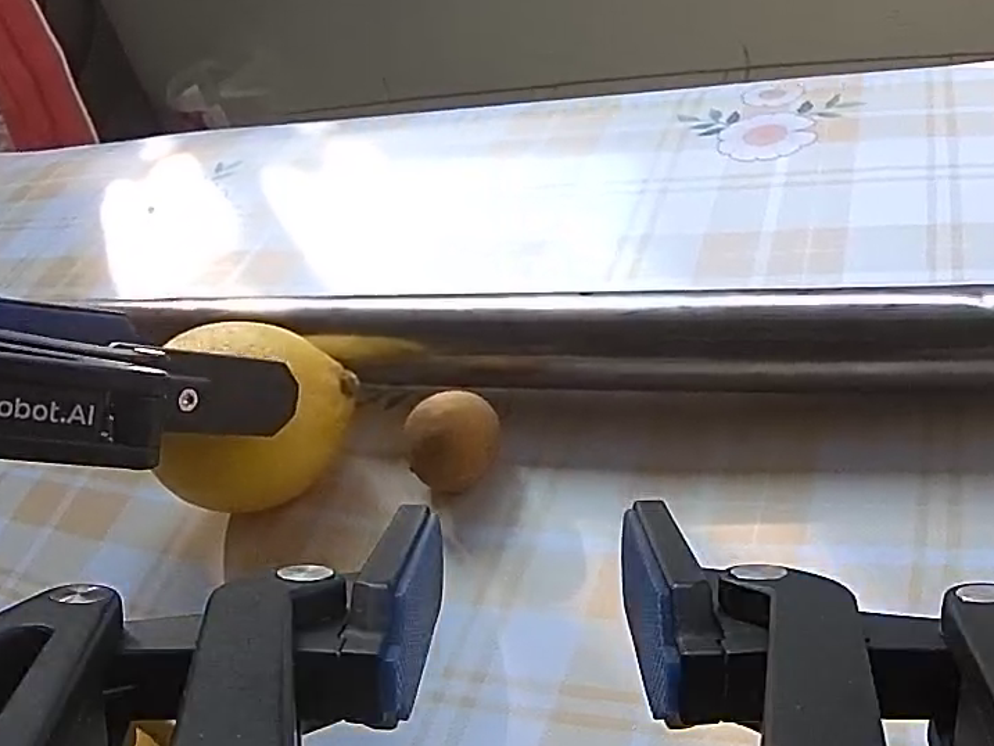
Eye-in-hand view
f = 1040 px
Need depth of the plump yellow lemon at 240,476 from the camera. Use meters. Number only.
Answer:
0.270
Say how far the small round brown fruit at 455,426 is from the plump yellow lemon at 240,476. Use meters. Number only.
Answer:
0.060
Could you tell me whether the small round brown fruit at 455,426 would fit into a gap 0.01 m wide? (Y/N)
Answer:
N.
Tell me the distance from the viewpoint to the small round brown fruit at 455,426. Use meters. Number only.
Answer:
0.275
